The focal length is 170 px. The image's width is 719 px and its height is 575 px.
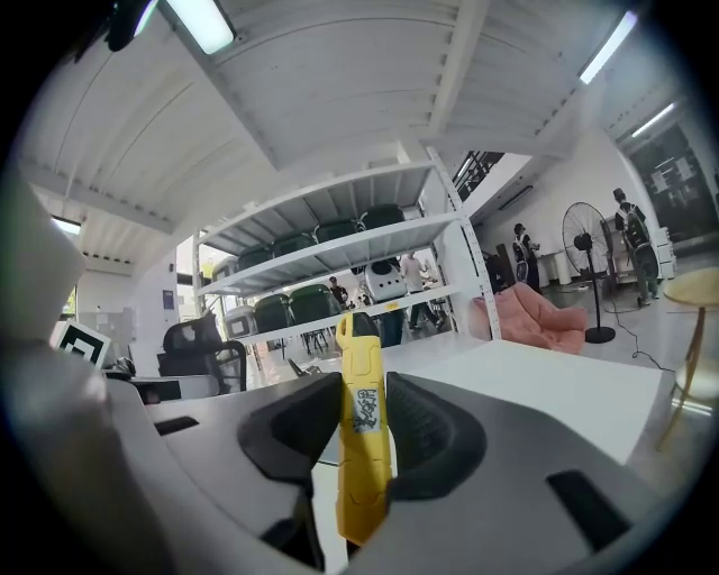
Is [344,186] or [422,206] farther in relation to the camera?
[422,206]

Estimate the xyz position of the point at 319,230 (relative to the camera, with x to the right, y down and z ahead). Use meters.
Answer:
(-0.312, -0.405, 1.135)

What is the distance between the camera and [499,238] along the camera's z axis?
434.3 cm

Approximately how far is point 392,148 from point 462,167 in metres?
4.14

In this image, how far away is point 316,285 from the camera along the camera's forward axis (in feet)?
3.85

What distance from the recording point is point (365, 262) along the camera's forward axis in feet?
5.34

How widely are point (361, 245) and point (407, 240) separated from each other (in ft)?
1.30

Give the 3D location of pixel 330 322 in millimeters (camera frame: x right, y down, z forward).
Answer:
(-190, 200, 949)

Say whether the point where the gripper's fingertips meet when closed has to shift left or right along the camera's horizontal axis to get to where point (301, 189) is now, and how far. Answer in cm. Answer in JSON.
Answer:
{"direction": "left", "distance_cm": 43.0}

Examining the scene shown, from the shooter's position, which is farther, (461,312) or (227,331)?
(461,312)

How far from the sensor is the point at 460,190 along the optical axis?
15.405ft

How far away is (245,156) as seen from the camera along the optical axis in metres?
1.42

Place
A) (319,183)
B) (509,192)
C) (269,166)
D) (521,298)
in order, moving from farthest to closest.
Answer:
(509,192), (269,166), (521,298), (319,183)

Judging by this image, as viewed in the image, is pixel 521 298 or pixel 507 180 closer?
pixel 521 298

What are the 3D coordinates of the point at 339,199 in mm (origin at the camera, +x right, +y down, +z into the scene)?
(-195, -716, 1263)

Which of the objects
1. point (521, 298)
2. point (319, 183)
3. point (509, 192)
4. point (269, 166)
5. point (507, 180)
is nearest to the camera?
point (319, 183)

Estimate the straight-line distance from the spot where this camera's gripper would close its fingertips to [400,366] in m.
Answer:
1.14

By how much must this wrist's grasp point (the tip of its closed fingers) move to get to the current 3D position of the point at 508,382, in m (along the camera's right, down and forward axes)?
(0.401, 0.205, 0.235)

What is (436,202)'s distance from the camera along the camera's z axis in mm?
1489

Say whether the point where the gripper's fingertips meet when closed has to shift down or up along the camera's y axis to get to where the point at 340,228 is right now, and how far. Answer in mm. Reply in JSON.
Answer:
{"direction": "up", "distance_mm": 471}

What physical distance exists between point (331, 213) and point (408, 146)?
1.25 m

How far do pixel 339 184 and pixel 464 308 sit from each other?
56.29 inches

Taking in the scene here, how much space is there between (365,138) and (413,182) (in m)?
1.06

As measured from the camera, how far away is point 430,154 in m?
1.03

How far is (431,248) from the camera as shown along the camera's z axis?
62.99 inches

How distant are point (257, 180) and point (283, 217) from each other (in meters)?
1.06

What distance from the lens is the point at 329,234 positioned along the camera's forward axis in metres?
1.13
